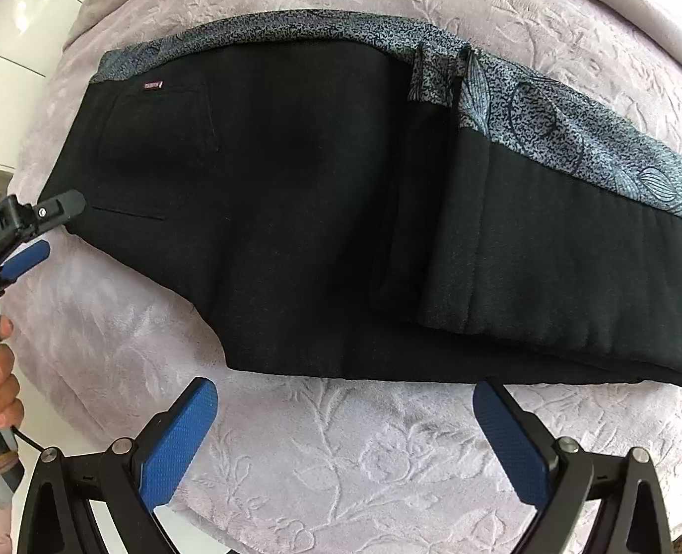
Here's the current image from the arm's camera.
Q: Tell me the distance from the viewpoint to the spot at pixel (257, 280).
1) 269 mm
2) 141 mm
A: 2
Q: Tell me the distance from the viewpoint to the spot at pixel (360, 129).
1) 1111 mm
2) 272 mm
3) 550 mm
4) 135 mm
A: 4
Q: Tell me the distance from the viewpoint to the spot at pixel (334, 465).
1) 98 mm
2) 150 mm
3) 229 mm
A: 2
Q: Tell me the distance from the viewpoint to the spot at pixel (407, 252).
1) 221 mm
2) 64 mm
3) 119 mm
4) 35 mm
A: 3
